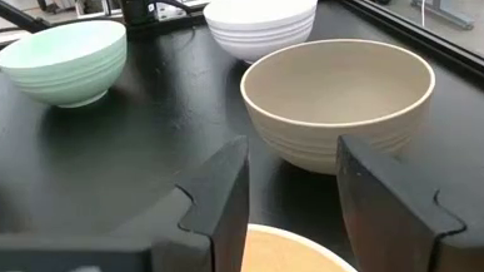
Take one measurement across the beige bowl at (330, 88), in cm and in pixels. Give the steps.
Physical size: about 14.3 cm
Opposite edges: (257, 129), (429, 67)
Size in the image = sqrt((429 - 257)^2 + (129 - 67)^2) = 183 px
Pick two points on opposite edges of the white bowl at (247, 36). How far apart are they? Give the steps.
Physical size: about 13.3 cm
Opposite edges: (211, 33), (315, 14)
Size in the image = sqrt((315 - 211)^2 + (33 - 14)^2) = 106 px
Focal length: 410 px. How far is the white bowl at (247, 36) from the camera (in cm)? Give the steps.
Depth = focal length * physical size / size in the image = 410 * 13.3 / 106 = 51.4 cm
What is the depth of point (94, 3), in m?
2.374
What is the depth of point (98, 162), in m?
0.392
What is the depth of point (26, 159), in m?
0.412
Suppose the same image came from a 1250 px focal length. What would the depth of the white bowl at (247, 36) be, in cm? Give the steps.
Depth = focal length * physical size / size in the image = 1250 * 13.3 / 106 = 156.8 cm
